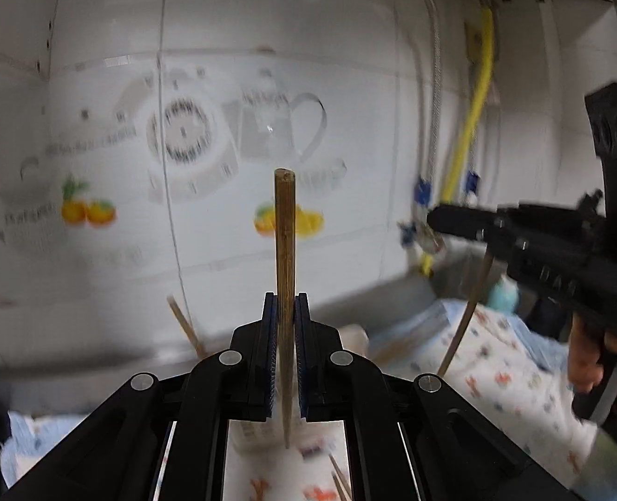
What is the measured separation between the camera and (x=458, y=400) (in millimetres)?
61

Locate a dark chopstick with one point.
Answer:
(468, 310)

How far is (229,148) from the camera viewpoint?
0.951ft

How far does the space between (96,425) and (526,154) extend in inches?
28.02

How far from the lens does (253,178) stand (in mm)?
320

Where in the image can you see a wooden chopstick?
(285, 254)

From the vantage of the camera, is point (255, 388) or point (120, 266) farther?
point (120, 266)

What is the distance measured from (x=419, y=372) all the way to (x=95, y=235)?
0.532 metres

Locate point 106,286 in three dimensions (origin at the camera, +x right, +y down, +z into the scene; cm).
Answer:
(-23.6, 4.8, 27.5)

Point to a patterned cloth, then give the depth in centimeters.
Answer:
(493, 375), 42.1 centimeters

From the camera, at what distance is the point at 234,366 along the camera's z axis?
7.6cm

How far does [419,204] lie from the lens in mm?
456

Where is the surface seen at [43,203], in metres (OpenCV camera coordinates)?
(-0.276, -0.044, 0.200)

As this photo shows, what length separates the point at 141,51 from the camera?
196 millimetres

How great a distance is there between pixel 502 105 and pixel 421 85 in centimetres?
26.3

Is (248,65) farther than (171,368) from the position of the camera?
No

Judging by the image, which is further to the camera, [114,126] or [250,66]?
[250,66]

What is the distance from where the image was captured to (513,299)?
510mm

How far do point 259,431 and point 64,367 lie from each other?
0.282 metres

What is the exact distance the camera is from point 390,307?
0.529m
